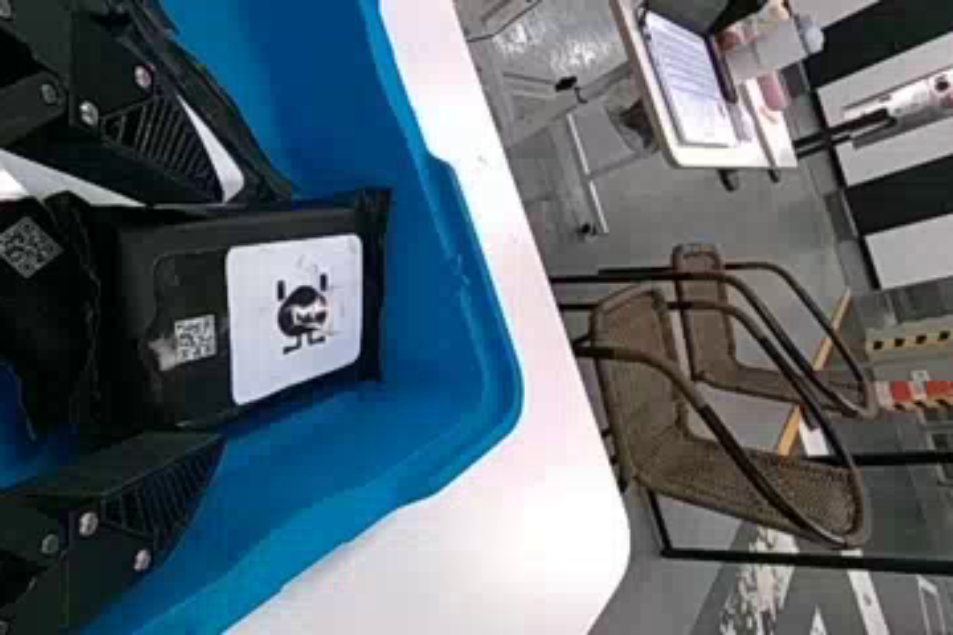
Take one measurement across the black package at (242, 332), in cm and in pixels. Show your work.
Real size ≈ 6.5 cm
Edges: (234, 213), (247, 406)
Size in pixels = sqrt((247 - 234)^2 + (406 - 213)^2) = 193 px
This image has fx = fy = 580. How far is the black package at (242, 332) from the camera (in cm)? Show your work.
Distance = focal length * real size / size in pixels = 580 * 6.5 / 193 = 19.5 cm
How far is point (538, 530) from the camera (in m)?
0.367
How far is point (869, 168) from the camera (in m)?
6.283
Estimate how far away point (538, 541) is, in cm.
36.5
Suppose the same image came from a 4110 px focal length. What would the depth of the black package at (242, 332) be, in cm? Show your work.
Distance = focal length * real size / size in pixels = 4110 * 6.5 / 193 = 138.4 cm
